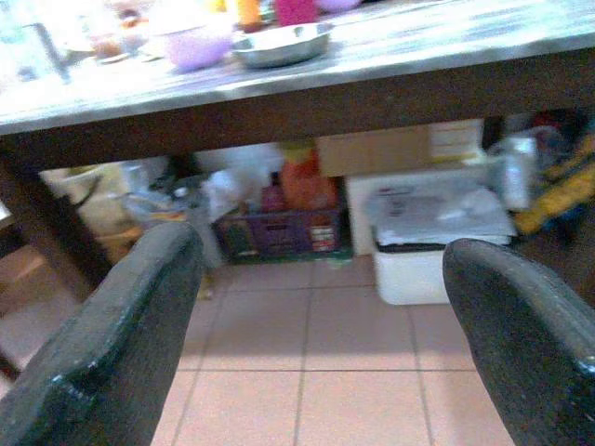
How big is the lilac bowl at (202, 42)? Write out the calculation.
Actual size ~ 10.8 cm
Opposite edges: (166, 57), (231, 32)
Apparent size = sqrt((231 - 166)**2 + (57 - 32)**2) = 70 px
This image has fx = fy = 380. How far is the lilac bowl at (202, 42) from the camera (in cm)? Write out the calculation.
Distance = focal length * actual size / apparent size = 380 * 10.8 / 70 = 58.6 cm
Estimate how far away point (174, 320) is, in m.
0.08
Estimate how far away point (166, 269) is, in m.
0.07
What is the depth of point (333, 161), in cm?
103.9
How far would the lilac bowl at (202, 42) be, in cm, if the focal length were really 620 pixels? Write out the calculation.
Distance = focal length * actual size / apparent size = 620 * 10.8 / 70 = 95.7 cm
